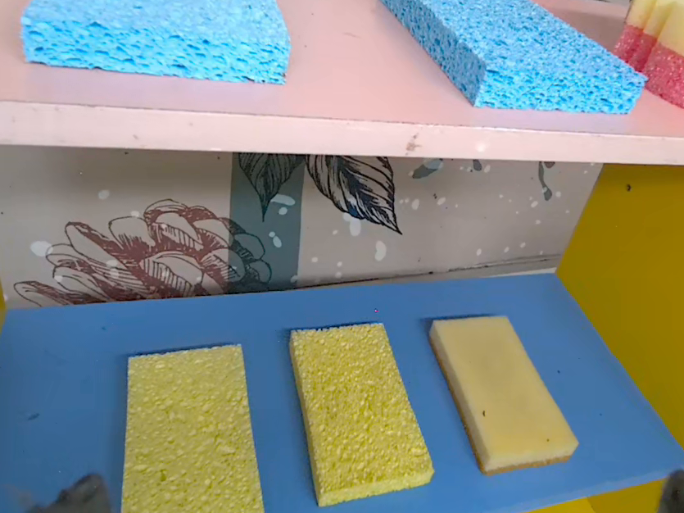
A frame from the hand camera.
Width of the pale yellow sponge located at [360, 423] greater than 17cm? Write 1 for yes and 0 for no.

0

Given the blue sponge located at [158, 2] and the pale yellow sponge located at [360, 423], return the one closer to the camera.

blue sponge

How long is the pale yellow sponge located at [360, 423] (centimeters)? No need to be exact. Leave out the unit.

12

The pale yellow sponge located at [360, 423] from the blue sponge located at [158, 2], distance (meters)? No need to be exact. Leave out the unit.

0.29

